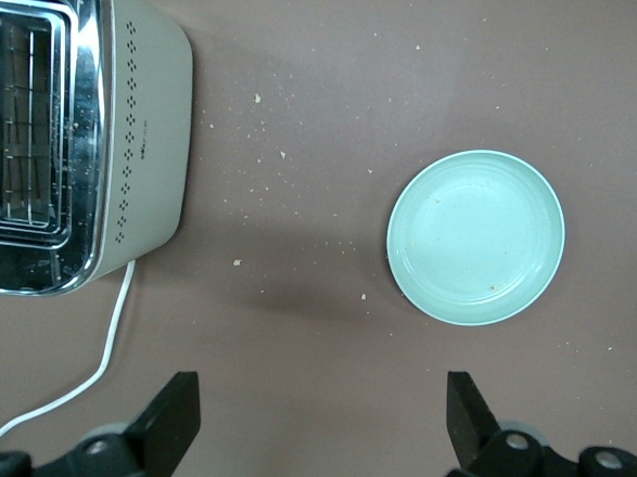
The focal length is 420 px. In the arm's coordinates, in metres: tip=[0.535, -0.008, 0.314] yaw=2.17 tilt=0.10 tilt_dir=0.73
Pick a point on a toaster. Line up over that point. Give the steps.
Toaster: pixel (98, 65)
Where the gripper would land: (338, 224)
Offset right in the image: about -0.151 m
Offset up in the image: about 0.144 m
Image right, in the arm's axes = (cos(yaw), sin(yaw)) = (cos(2.17), sin(2.17)) = (-0.564, 0.826)
Image up, in the arm's axes = (-sin(yaw), cos(yaw)) = (-0.826, -0.564)
Move = offset right * image right + offset up * image up = -0.151 * (-0.564, 0.826) + 0.144 * (-0.826, -0.564) = (-0.034, -0.206) m
New position = tip + move = (0.535, -0.008) + (-0.034, -0.206) = (0.501, -0.214) m
Length of the move = sqrt((-0.034)^2 + (-0.206)^2) = 0.209 m
Lined up before moving (within 0.02 m)? 0.209 >= 0.02, so no
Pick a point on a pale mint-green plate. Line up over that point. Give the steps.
Pale mint-green plate: pixel (475, 237)
Where the gripper would land: (338, 224)
Offset right in the image: about 0.158 m
Offset up in the image: about -0.019 m
Image right, in the arm's axes = (cos(yaw), sin(yaw)) = (cos(2.17), sin(2.17)) = (-0.564, 0.826)
Image up, in the arm's axes = (-sin(yaw), cos(yaw)) = (-0.826, -0.564)
Move = offset right * image right + offset up * image up = 0.158 * (-0.564, 0.826) + (-0.019) * (-0.826, -0.564) = (-0.073, 0.141) m
New position = tip + move = (0.535, -0.008) + (-0.073, 0.141) = (0.462, 0.133) m
Length of the move = sqrt((-0.073)^2 + 0.141^2) = 0.159 m
Lined up before moving (within 0.02 m)? 0.159 >= 0.02, so no
